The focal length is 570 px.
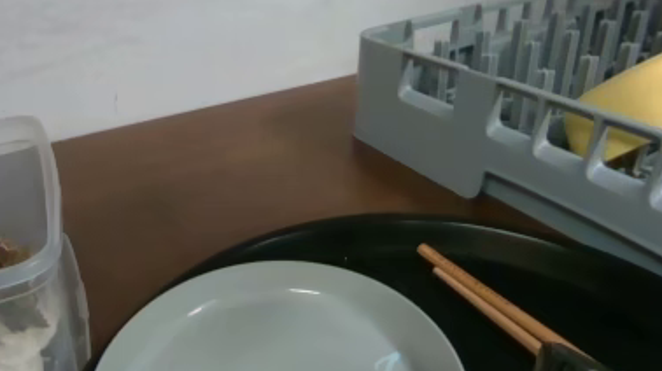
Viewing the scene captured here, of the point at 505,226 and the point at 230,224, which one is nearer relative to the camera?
the point at 505,226

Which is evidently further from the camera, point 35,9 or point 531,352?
point 35,9

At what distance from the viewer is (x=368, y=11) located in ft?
2.330

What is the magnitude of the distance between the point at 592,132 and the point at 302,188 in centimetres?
22.3

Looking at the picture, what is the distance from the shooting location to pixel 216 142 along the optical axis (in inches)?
22.40

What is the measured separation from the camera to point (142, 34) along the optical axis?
575mm

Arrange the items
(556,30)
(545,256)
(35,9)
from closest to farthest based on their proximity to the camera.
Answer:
1. (545,256)
2. (35,9)
3. (556,30)

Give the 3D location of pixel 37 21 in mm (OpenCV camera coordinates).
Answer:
(-285, -159, 517)

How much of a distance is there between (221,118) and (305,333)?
0.345 meters

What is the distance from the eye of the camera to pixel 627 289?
362 mm

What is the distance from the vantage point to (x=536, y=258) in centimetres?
38.9

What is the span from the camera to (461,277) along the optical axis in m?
0.377

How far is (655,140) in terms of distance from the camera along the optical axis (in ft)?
1.163

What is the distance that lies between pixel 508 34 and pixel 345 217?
1.165ft

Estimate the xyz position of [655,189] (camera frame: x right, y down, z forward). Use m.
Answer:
(0.189, 0.002, 0.360)

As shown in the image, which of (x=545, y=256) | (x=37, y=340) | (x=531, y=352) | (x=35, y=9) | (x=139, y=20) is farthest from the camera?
(x=139, y=20)

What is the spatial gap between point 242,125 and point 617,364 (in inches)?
16.06

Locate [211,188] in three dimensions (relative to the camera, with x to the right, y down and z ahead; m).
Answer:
(-0.107, 0.002, 0.493)

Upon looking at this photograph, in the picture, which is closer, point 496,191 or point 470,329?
point 470,329

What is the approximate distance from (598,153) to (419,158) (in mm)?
153

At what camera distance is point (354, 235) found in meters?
0.408

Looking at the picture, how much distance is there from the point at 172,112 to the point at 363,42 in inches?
9.31

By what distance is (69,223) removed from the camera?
1.461 ft
